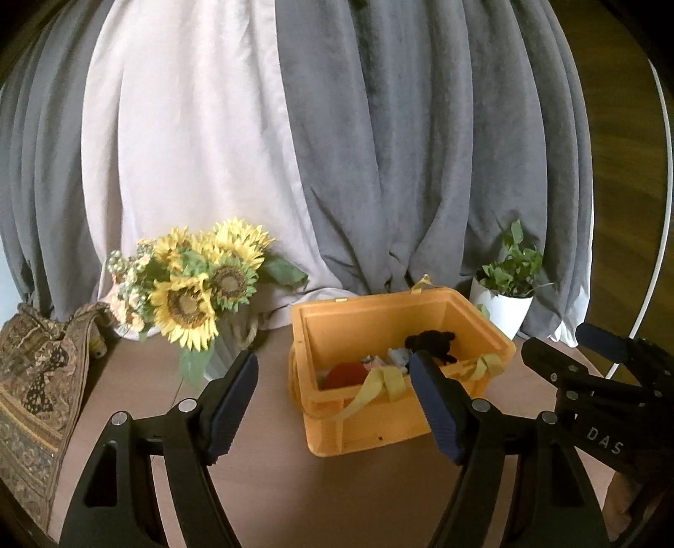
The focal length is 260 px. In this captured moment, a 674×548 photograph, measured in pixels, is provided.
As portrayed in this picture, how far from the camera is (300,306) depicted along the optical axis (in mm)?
390

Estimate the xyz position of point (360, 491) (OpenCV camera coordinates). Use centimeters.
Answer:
(3.4, 26.1, 25.2)

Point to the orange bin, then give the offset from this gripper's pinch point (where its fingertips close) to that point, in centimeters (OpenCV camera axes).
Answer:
(367, 422), offset (4.1, 13.4, 15.9)

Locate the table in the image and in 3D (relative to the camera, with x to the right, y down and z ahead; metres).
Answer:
(270, 485), at (-0.083, 0.260, 0.257)

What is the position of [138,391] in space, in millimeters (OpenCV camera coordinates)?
(-379, 204, 365)

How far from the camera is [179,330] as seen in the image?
277mm

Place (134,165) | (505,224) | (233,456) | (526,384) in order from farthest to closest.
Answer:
1. (505,224)
2. (526,384)
3. (134,165)
4. (233,456)

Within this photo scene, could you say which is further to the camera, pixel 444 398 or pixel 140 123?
pixel 140 123

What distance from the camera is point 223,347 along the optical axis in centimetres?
37.3

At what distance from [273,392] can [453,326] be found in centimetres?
33.3

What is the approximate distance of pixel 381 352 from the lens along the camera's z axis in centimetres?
45.4

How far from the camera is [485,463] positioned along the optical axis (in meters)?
0.05

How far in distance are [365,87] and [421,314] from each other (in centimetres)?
42.2

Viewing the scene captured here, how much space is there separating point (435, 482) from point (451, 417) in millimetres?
301

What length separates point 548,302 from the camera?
0.46 m

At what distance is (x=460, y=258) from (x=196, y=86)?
0.63 m

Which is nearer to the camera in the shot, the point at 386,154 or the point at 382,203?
the point at 386,154

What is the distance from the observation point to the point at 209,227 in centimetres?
44.0

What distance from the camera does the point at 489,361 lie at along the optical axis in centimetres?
25.9
